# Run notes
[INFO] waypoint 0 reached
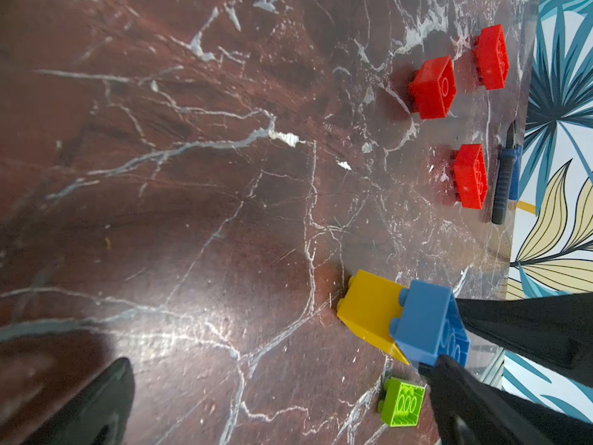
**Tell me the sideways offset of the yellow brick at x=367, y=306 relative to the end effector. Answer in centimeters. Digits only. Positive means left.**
-5.0

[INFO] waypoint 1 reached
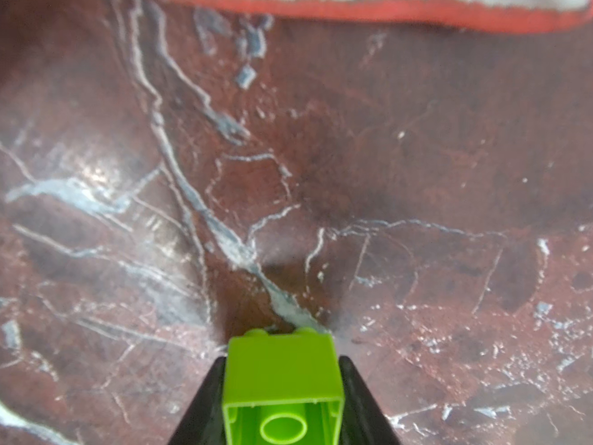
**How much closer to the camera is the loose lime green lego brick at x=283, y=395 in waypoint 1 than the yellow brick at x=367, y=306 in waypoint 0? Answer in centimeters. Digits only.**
10.2

